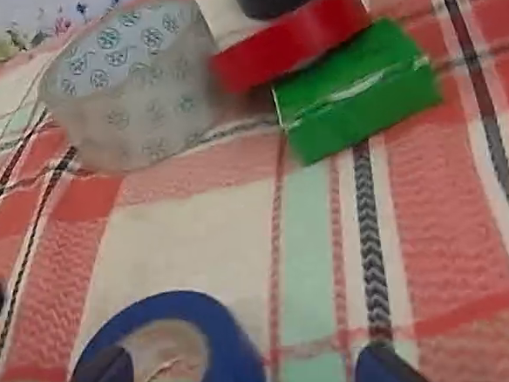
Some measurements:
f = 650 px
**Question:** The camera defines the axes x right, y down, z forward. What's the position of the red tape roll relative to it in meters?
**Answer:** (0.017, -0.067, 0.251)

